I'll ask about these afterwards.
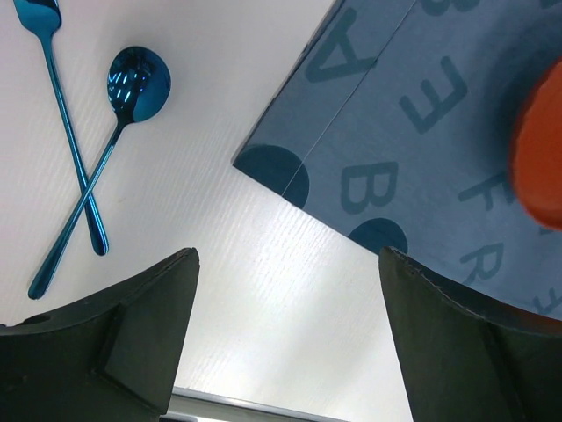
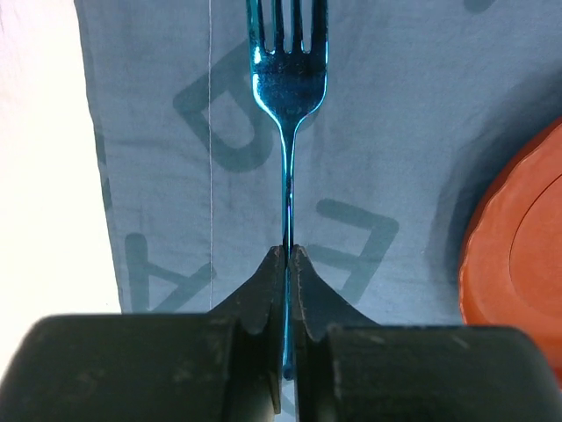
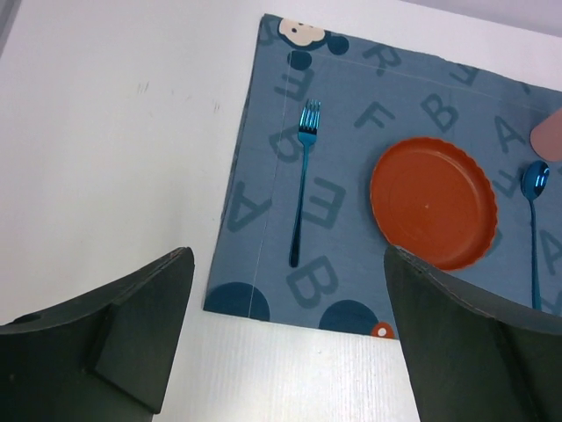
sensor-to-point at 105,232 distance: 14.4 inches.
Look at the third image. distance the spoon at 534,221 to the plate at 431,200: 6.2 inches.
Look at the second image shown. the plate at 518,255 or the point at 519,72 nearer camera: The point at 519,72.
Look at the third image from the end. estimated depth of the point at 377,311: 14.4 inches.
